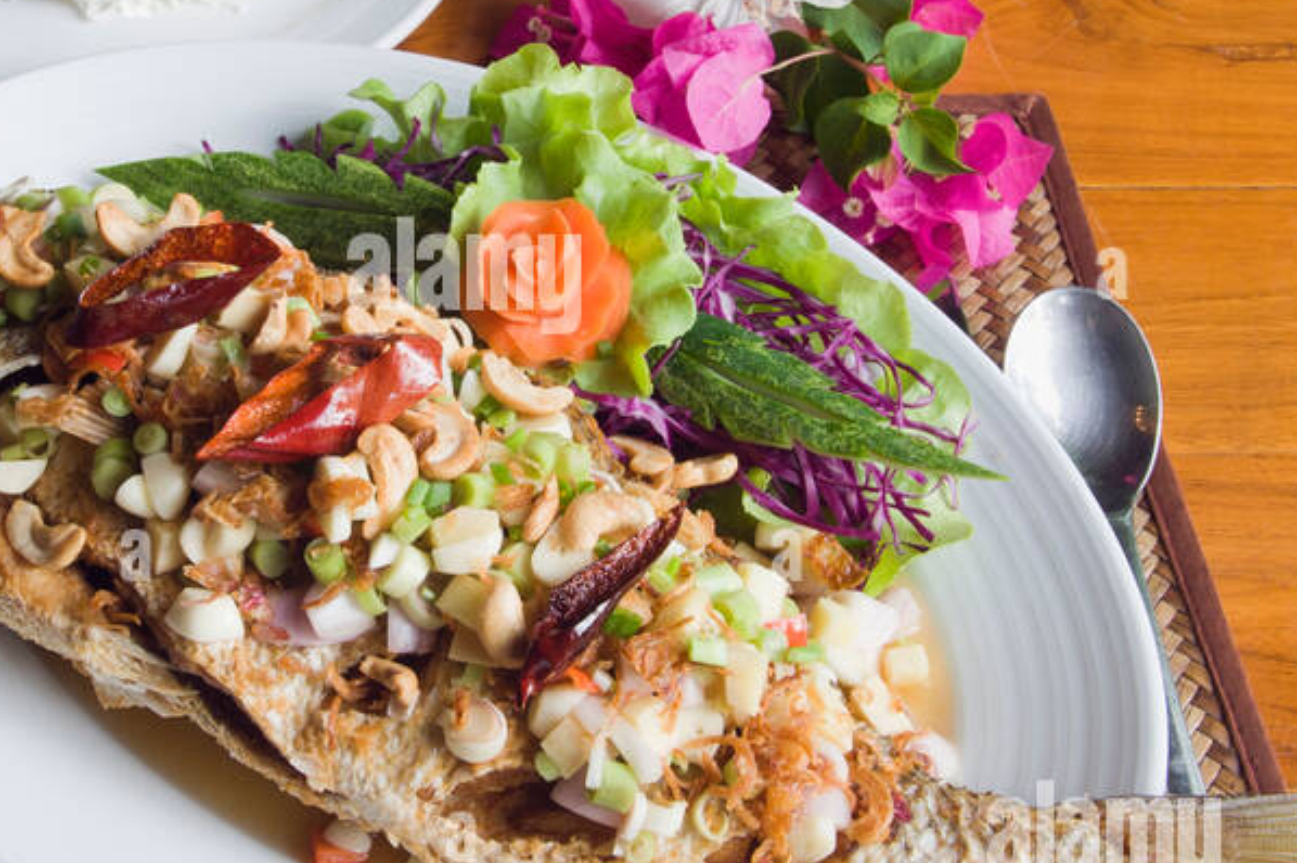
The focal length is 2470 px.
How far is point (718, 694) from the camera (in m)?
0.557
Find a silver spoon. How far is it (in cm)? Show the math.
Position in the image: (1100, 432)
Endpoints: (1066, 285), (1200, 792)
Size in pixels = √((1200 − 1066)² + (792 − 285)²) = 524 px
True size ≈ 14.6 cm
Distance = focal length × true size / size in pixels = 2470 × 14.6 / 524 = 68.8 cm
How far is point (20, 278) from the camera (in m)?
0.610
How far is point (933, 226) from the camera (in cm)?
71.3
